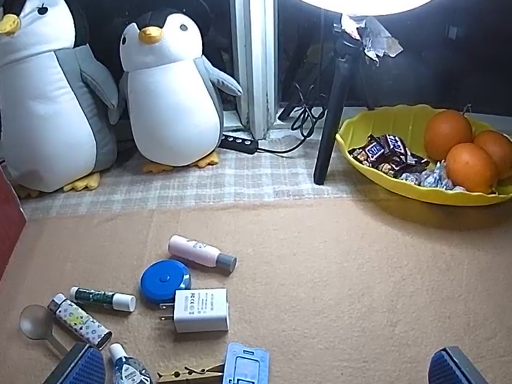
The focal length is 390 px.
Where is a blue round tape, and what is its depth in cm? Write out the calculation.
Pixel: (165, 280)
Opposite edges: (144, 300), (183, 263)
Apparent span = √((183 − 144)² + (300 − 263)²) = 54 px
Actual span ≈ 5.4 cm
Distance from the camera = focal length × actual span / apparent span = 390 × 5.4 / 54 = 39.0 cm
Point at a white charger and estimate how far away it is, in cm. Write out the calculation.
Pixel: (201, 312)
Opposite edges: (173, 312), (228, 310)
Apparent span = √((228 − 173)² + (312 − 310)²) = 55 px
Actual span ≈ 4.9 cm
Distance from the camera = focal length × actual span / apparent span = 390 × 4.9 / 55 = 34.7 cm
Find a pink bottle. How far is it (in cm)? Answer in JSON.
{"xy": [201, 254], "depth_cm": 38.6}
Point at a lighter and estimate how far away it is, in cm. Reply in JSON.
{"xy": [80, 322], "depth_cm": 33.2}
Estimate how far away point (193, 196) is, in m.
0.48
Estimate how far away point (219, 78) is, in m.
0.47
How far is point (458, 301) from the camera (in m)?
0.35
